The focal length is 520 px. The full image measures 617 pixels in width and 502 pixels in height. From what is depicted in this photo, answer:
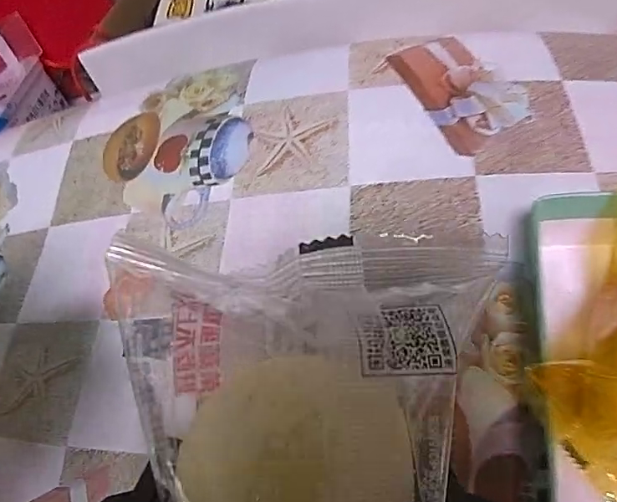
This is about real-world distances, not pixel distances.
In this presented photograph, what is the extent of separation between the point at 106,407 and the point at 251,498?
16.1 centimetres

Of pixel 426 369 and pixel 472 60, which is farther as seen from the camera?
pixel 472 60

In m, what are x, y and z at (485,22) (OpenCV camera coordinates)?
(0.118, -0.156, 0.309)

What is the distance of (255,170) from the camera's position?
27.1 cm

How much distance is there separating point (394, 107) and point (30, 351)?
0.770ft

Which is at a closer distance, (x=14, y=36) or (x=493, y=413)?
(x=493, y=413)

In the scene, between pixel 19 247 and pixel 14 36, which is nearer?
pixel 19 247

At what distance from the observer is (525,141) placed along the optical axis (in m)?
0.242

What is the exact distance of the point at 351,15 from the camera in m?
0.321

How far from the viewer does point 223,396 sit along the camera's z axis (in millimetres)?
80

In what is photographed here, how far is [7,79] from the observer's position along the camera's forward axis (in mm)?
461

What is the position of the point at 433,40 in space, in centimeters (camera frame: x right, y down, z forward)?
(7.9, -13.5, 30.1)

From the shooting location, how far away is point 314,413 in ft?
0.259

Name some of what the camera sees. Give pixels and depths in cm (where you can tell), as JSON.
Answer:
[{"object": "round pale-yellow cake", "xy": [297, 462], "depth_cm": 7.6}, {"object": "mint-rimmed tray", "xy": [543, 261]}]

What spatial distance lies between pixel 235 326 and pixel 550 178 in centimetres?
19.8

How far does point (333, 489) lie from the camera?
7.6 centimetres

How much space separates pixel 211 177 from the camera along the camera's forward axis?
10.88 inches

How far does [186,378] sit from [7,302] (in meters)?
0.241
